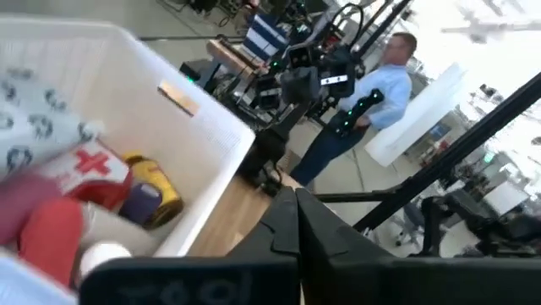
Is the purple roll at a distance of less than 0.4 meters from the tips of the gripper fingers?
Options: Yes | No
Yes
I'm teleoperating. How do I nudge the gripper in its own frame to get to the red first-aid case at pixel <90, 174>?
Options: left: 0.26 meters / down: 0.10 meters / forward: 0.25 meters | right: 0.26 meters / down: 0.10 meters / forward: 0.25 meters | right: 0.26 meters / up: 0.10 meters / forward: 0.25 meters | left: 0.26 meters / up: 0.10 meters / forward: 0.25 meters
left: 0.26 meters / down: 0.10 meters / forward: 0.25 meters
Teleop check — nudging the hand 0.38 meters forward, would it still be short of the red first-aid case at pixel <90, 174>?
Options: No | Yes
No
